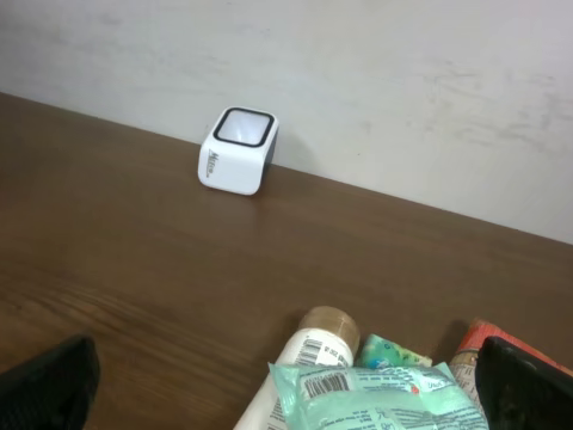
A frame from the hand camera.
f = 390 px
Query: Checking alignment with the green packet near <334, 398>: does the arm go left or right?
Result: right
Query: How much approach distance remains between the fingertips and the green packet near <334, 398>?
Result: around 2.8 inches
